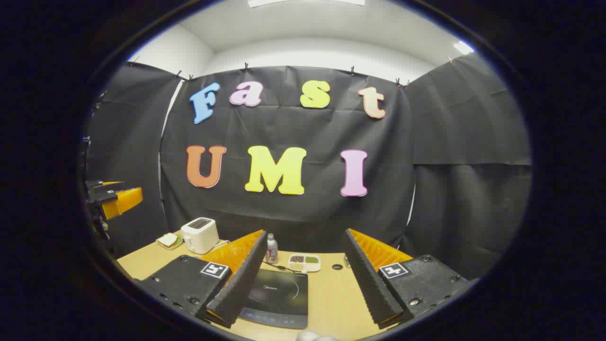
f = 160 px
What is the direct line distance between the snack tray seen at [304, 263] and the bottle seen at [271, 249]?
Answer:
Around 184 mm.
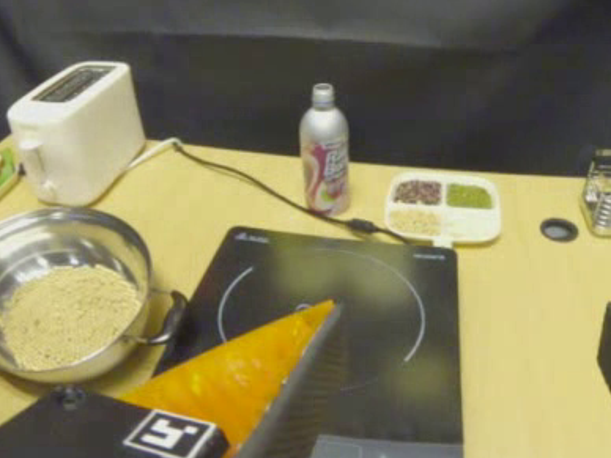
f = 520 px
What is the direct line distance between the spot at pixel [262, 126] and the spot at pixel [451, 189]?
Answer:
Around 390 mm.
